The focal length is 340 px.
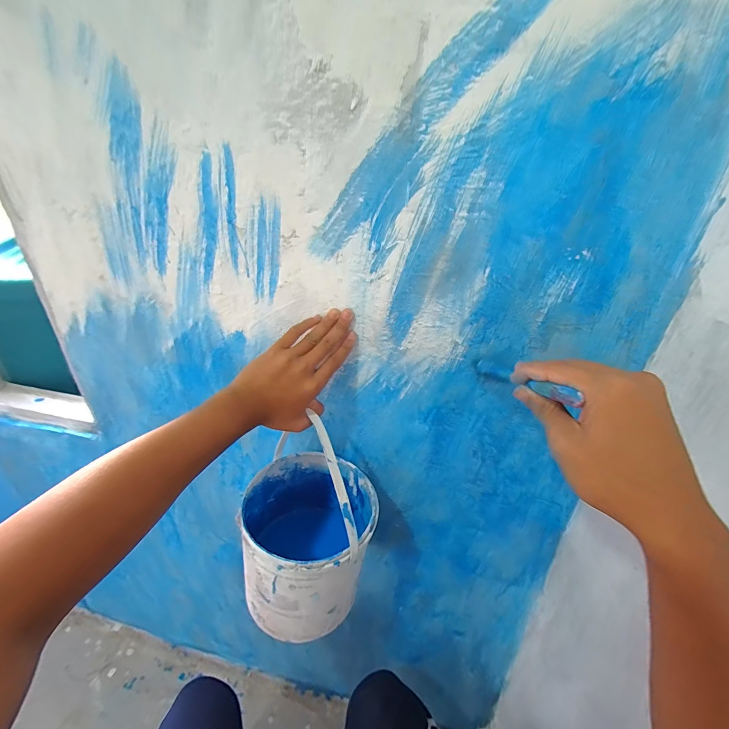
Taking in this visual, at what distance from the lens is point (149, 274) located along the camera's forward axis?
49.1 cm

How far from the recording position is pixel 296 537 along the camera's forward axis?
569 mm

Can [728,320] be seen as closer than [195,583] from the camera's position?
Yes

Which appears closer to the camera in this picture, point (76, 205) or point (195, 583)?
point (76, 205)

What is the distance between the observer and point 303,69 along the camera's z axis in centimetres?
33.8

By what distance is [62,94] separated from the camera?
0.407 meters

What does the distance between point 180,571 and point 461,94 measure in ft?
3.393

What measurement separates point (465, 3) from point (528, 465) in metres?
0.507

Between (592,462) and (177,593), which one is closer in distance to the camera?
(592,462)

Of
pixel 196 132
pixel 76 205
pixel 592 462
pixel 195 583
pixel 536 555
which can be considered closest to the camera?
pixel 592 462

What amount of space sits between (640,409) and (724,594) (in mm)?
112

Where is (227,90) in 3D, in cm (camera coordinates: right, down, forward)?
(-14.5, -28.9, 36.3)

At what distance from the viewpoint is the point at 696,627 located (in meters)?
0.211

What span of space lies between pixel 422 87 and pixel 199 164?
0.264 m

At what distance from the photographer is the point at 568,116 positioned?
30.6 centimetres

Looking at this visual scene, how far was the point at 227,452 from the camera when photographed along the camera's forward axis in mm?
613

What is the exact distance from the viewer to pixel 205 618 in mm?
882

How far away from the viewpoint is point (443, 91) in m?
0.321

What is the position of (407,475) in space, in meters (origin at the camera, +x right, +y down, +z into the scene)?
(0.067, 0.172, 0.534)

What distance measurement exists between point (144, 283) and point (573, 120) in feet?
1.809

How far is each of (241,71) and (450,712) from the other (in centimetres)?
127.1

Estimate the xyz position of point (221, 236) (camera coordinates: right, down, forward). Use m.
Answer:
(-0.183, -0.163, 0.439)

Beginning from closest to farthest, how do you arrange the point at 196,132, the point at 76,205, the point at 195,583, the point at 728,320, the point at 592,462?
1. the point at 592,462
2. the point at 728,320
3. the point at 196,132
4. the point at 76,205
5. the point at 195,583
